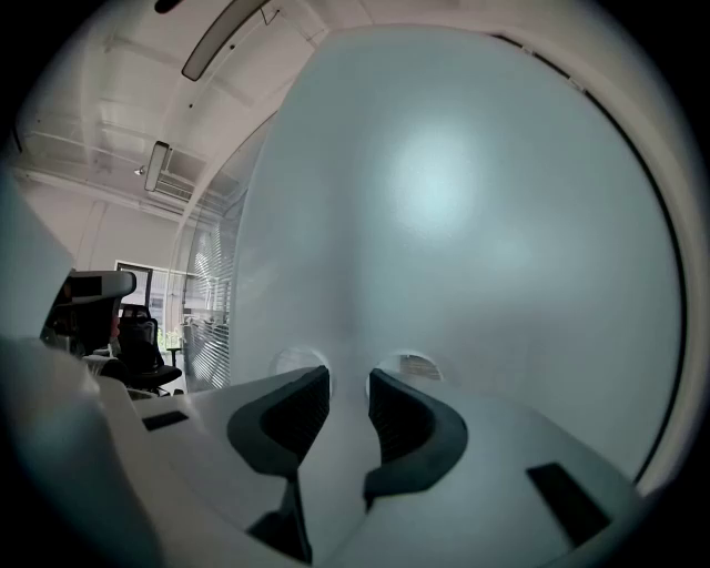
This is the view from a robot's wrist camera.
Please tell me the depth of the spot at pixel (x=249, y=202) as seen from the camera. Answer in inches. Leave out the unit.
24.0
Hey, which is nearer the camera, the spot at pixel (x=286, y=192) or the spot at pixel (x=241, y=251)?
spot at pixel (x=286, y=192)
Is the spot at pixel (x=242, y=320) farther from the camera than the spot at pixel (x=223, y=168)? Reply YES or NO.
NO.
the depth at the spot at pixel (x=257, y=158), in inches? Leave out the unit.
27.0
